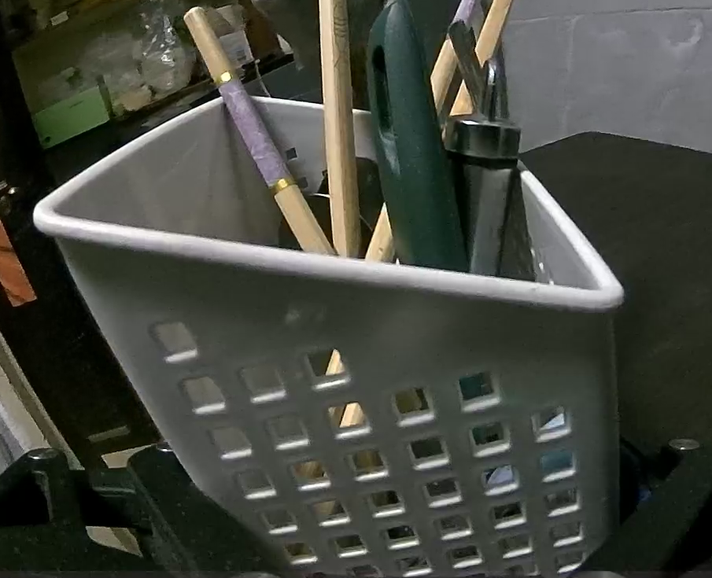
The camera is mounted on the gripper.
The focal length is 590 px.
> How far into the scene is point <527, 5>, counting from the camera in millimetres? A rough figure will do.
660
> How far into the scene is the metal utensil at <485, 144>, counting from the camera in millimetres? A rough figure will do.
129
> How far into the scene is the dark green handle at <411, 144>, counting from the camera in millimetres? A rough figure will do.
126
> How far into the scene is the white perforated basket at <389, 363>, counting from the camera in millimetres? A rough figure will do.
82
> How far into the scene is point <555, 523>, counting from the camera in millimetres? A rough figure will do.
96
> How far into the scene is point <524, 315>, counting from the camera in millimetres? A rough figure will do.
76
